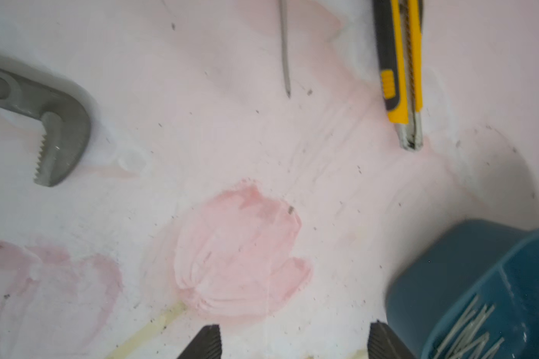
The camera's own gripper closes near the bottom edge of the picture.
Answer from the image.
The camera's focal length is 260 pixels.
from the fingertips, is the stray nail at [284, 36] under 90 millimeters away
no
